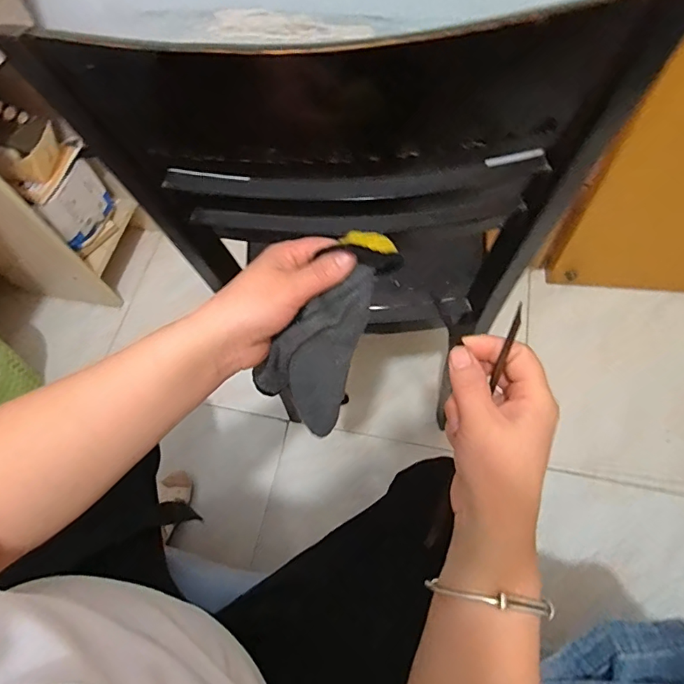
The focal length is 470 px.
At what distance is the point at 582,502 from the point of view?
3.252 ft

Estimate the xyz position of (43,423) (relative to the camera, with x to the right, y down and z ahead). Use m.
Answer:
(-0.183, 0.049, 0.287)

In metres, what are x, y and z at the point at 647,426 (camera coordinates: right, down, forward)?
(0.646, 0.178, 1.025)

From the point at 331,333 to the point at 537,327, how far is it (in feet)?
2.849

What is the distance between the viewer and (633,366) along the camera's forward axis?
1.101 metres

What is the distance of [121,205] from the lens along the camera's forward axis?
3.924ft

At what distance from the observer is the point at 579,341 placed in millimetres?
1105

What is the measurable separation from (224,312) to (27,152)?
85.0cm

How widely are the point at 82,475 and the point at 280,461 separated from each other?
742mm

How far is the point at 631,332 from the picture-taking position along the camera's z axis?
3.766ft

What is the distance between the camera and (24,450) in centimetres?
28.1

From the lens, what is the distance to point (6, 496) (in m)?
0.278

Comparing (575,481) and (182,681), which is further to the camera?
(575,481)

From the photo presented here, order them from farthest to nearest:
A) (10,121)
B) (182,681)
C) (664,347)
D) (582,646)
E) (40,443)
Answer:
(664,347) → (10,121) → (582,646) → (40,443) → (182,681)

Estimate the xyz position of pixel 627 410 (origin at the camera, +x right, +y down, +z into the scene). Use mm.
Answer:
(607, 144, 1031)

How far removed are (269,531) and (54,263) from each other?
0.796m

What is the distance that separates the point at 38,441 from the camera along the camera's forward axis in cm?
28.5

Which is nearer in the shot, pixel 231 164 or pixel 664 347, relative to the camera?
pixel 231 164

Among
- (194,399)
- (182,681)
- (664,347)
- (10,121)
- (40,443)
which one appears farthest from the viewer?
(664,347)

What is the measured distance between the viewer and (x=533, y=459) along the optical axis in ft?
0.919

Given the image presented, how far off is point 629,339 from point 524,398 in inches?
40.11

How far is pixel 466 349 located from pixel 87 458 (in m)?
0.255

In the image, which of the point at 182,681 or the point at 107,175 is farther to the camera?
the point at 107,175
